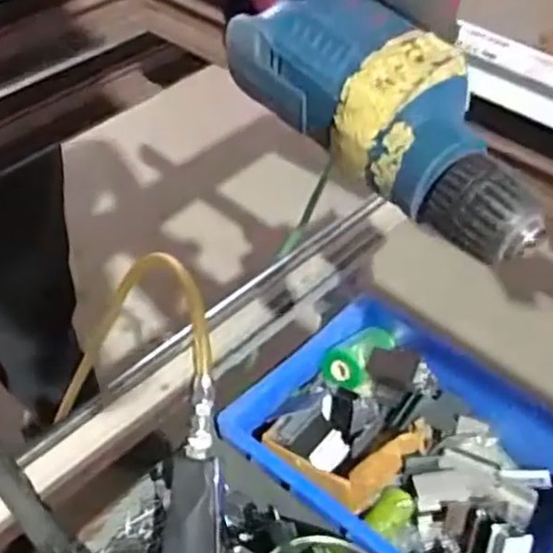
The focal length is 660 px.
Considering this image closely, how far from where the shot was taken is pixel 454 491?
2.209ft

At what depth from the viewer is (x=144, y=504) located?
659mm

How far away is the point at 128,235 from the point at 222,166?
15.88 inches

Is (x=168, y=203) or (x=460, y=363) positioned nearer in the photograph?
(x=460, y=363)

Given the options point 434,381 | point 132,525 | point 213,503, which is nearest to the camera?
point 213,503

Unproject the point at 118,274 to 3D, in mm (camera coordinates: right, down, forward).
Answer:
(-395, -2, 1634)

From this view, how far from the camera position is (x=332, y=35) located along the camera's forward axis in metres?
0.348

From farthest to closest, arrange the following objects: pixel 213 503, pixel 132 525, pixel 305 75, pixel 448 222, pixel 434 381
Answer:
pixel 434 381 → pixel 132 525 → pixel 213 503 → pixel 305 75 → pixel 448 222

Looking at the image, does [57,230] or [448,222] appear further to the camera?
[57,230]

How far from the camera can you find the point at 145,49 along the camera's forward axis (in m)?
0.600

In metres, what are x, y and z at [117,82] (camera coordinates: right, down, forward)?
(-0.136, -0.160, 0.586)

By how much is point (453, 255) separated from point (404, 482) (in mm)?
1382

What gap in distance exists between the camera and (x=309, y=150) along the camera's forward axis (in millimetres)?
1931

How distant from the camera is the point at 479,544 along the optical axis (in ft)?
2.086

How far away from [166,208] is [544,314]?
1027mm

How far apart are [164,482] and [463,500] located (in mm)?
313

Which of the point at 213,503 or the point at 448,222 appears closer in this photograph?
the point at 448,222

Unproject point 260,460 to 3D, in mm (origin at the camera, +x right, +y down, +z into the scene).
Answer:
(-16, 187, 645)

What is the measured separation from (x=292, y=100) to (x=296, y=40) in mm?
27

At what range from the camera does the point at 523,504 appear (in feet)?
2.268

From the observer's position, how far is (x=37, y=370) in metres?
1.010

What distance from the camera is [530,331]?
178.8 cm

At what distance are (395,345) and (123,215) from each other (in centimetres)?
115.3
